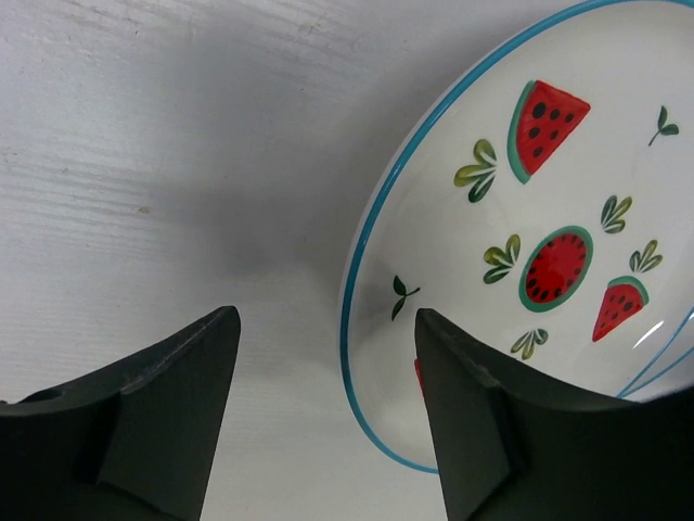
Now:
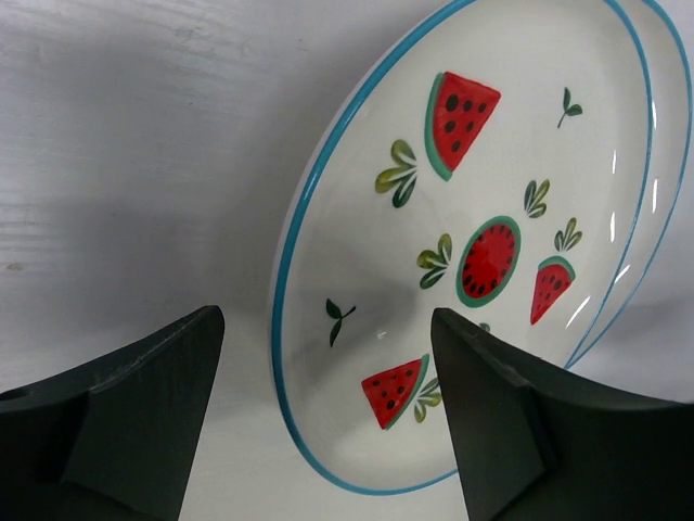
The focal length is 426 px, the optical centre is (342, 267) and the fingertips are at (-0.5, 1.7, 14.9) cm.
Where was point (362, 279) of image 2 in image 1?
[430, 263]
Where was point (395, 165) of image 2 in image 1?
[475, 162]
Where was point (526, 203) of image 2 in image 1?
[603, 217]
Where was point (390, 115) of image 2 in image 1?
[477, 116]
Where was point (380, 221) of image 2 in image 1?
[454, 213]
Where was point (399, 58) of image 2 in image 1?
[493, 64]
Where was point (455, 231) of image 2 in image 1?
[526, 234]
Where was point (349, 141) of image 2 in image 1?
[436, 136]
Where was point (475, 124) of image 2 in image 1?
[560, 133]
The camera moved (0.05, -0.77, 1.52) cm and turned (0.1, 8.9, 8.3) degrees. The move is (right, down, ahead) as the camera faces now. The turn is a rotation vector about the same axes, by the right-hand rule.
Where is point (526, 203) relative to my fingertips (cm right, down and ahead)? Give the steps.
Match in image 1: (603, 217)
Lens distortion: small, but there's too little parallax to triangulate reliably
Depth ≈ 18.5 cm
Right of the camera = (x - centre x) × depth / focal length = (526 - 342) × 18.5 / 426 = 8.0 cm
Down from the camera = (y - centre y) × depth / focal length = (203 - 267) × 18.5 / 426 = -2.8 cm
Offset = (right, down, depth) - fingertips = (8.0, -2.8, 18.5) - (-0.5, 1.7, 14.9) = (8.5, -4.5, 3.6) cm
Is that point where the fingertips would close? no
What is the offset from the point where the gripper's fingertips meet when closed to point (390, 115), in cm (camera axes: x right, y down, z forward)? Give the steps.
Match in image 1: (477, 116)
Lens distortion: small
Without the rotation = (477, 116) rotated by (-0.1, -8.9, -8.3) degrees = (385, 109)
Shift in y = 109 - 115 = -6 px, too small to triangulate
Depth ≈ 13.4 cm
Right of the camera = (x - centre x) × depth / focal length = (390 - 342) × 13.4 / 426 = 1.5 cm
Down from the camera = (y - centre y) × depth / focal length = (115 - 267) × 13.4 / 426 = -4.8 cm
Offset = (right, down, depth) - fingertips = (1.5, -4.8, 13.4) - (-0.5, 1.7, 14.9) = (2.0, -6.5, -1.5) cm
Is that point where the fingertips would close? no
